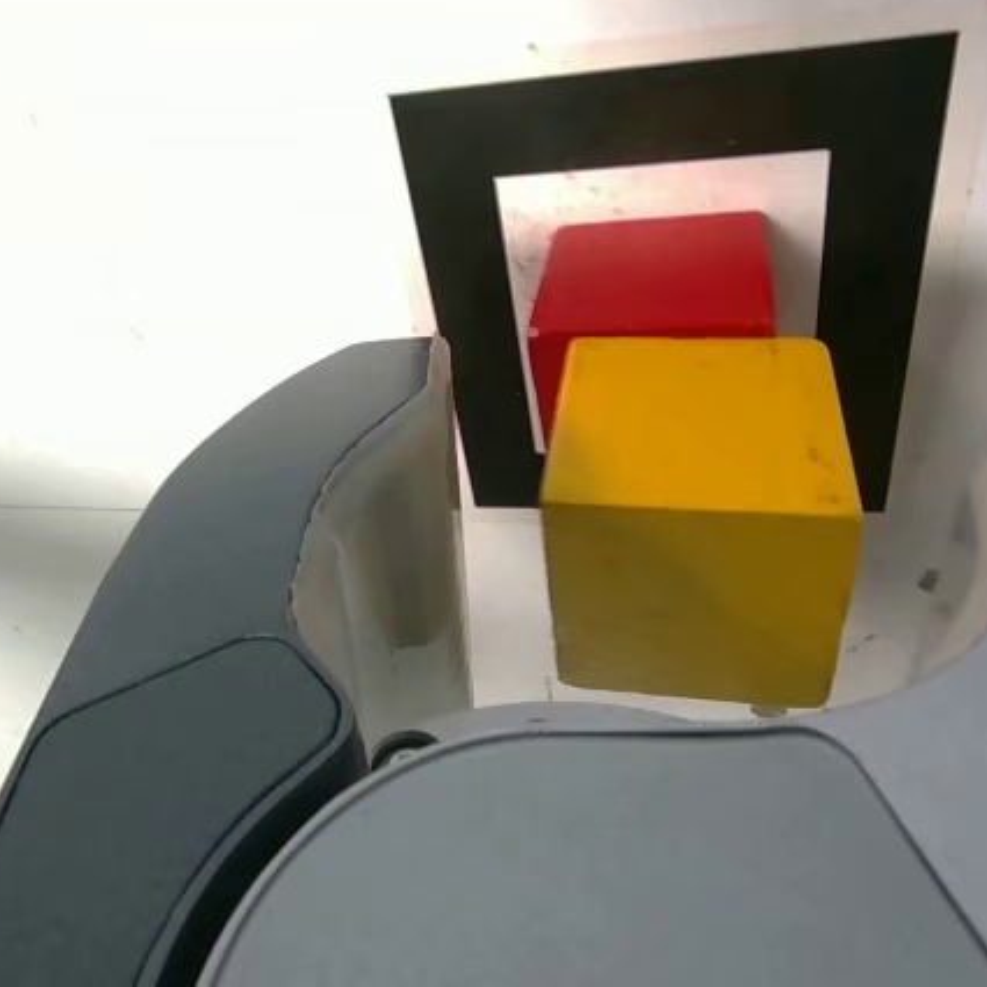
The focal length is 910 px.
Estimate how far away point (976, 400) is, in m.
0.184
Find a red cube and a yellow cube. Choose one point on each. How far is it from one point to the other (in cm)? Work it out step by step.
Red cube: pixel (669, 277), depth ≈ 15.8 cm
Yellow cube: pixel (702, 488), depth ≈ 11.8 cm
Difference in the image plane ≈ 3.5 cm
Depth difference = 15.8 - 11.8 = 4.0 cm
Distance = sqrt(difference in the image plane^2 + depth difference^2) = sqrt(3.5^2 + 4.0^2) = 5.3 cm
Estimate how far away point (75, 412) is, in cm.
24.5
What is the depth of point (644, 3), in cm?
15.2
